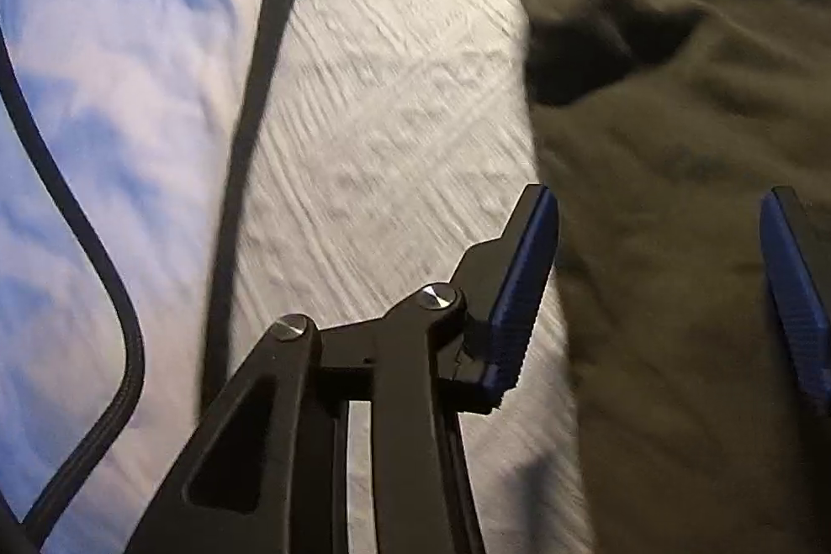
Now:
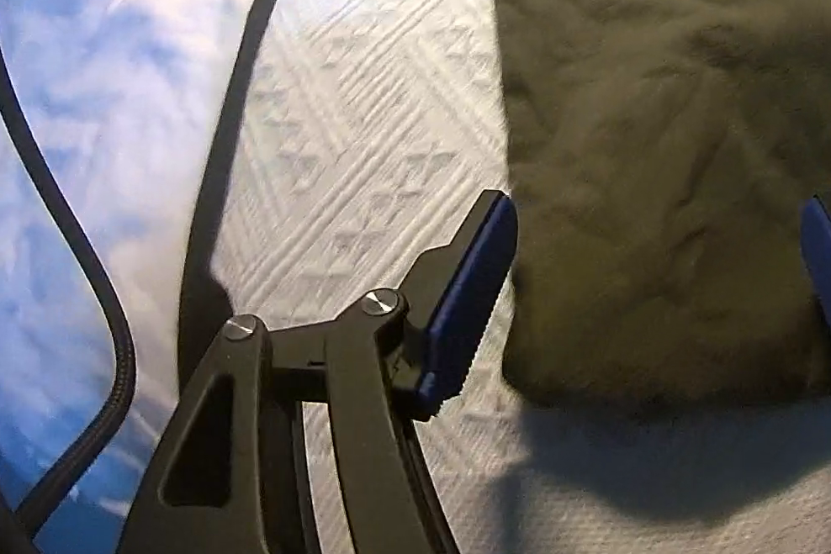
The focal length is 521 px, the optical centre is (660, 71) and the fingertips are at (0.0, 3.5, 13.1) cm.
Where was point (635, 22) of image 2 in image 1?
[707, 184]
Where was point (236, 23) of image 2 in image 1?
[219, 150]
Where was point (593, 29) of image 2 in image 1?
[659, 189]
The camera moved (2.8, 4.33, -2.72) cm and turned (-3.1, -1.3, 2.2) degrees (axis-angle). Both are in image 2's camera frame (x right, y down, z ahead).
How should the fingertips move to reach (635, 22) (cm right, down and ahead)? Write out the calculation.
Same point in image 1: (707, 184)
Lens distortion: small
Without the rotation = (707, 184) rotated by (3.1, 1.3, -2.2) degrees = (722, 153)
Parallax in y = 153 - 22 = 131 px
Pixels from centre = 153 - 71 = 82 px
Depth = (focal length × move down - pixels from centre × move ahead) / parallax = (521 × 4.33 - 82 × (-2.72)) / 131 = (2255.93 - (-223.04)) / 131 = 2478.97 / 131 = 18.9 cm
Right of the camera = (x - centre x) × depth / focal length = (635 - 660) × 18.9 / 521 = -0.9 cm
Down from the camera = (y - centre y) × depth / focal length = (22 - 71) × 18.9 / 521 = -1.8 cm
From the fingertips = (right, down, depth) - fingertips = (-0.9, -1.8, 18.9) - (0.0, 3.5, 13.1) = (-0.9, -5.3, 5.8) cm
Between the fingers? no
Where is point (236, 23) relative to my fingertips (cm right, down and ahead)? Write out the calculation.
Same point in image 1: (219, 150)
Lens distortion: too large to triangulate
Estimated depth ≈ 15.6 cm
Right of the camera ≈ -17.0 cm
Down from the camera ≈ -1.9 cm
From the fingertips = (right, down, depth) - fingertips = (-17.0, -1.9, 15.6) - (0.0, 3.5, 13.1) = (-17.0, -5.4, 2.5) cm
Between the fingers? no
